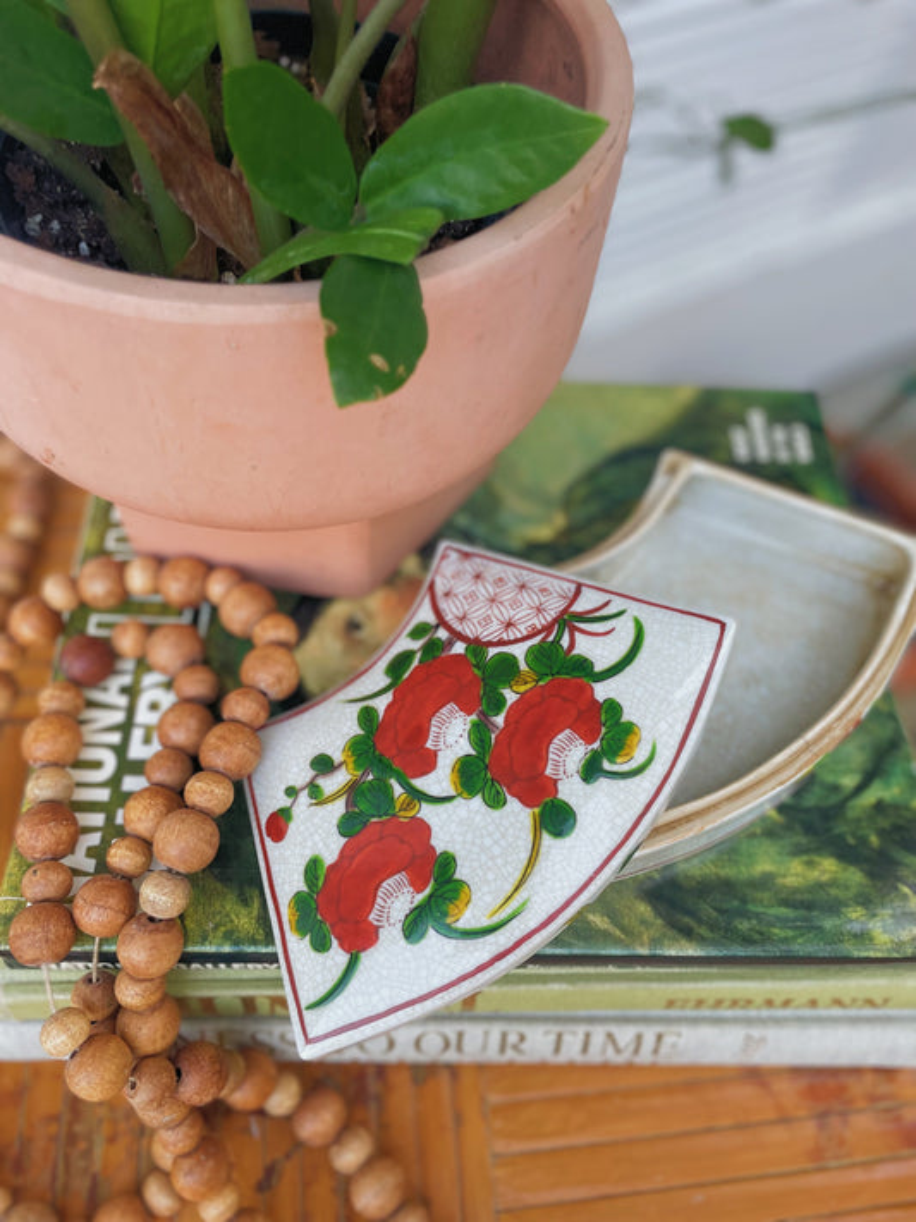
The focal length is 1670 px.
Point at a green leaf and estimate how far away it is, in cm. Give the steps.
Position in the image: (478, 152)
Endpoints: (361, 184), (604, 119)
Size in pixels = √((604 - 361)² + (184 - 119)²) = 252 px
Physical size ≈ 7.3 cm
Distance from the camera = focal length × physical size / size in pixels = 1670 × 7.3 / 252 = 48.4 cm
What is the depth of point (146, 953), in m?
0.574
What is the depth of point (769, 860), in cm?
64.2
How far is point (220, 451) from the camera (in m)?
0.534
